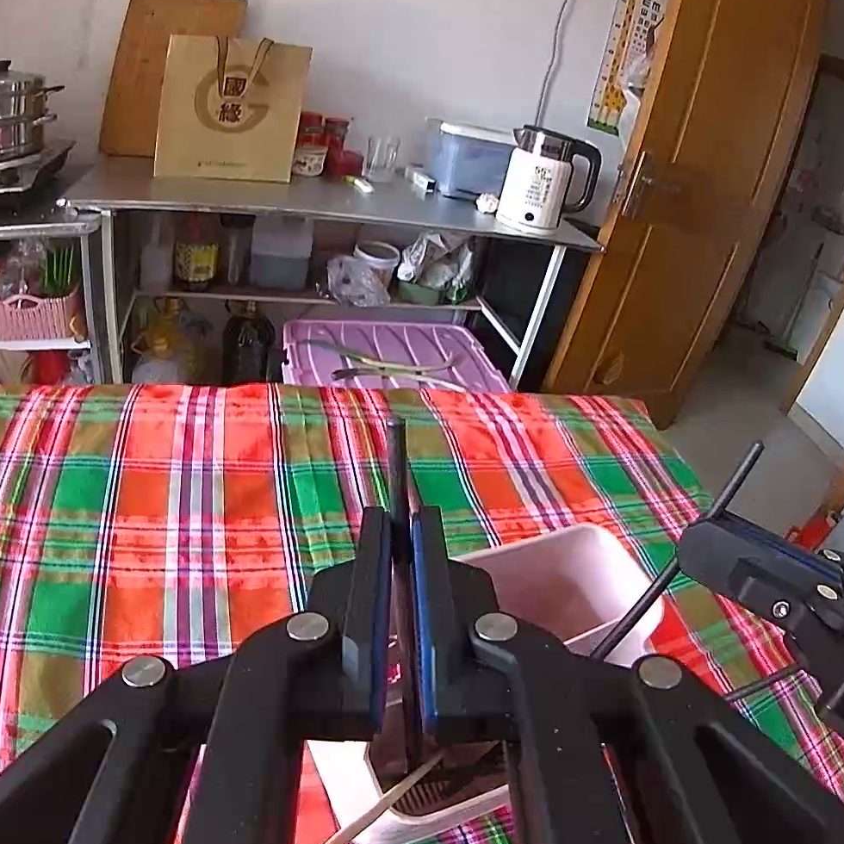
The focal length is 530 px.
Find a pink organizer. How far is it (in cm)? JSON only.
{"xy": [307, 339], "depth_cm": 133.3}
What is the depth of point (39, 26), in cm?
86.7
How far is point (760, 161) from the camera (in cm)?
129.3
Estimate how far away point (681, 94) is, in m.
1.034
